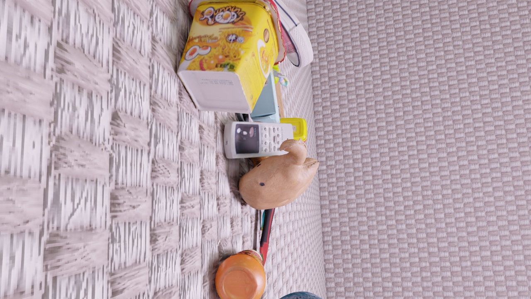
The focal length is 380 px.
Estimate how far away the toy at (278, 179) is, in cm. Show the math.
Opposite edges: (243, 200), (306, 147)
Actual span ~ 13.6 cm
Span in the image = sqrt((306 - 243)**2 + (200 - 147)**2) = 82 px
Depth = focal length * actual span / span in the image = 380 * 13.6 / 82 = 63.0 cm
